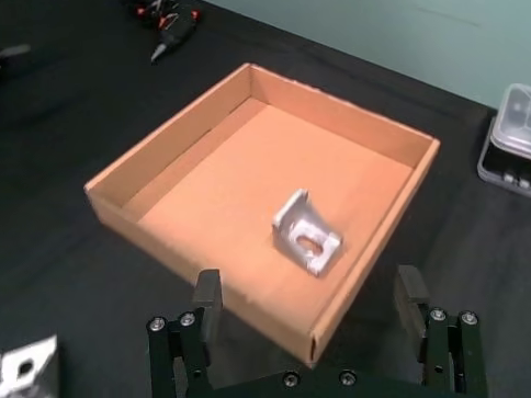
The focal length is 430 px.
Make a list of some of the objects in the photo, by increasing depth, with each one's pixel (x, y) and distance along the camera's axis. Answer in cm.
- silver metal bracket: [300, 232], 31.9 cm
- brown cardboard box: [204, 189], 36.6 cm

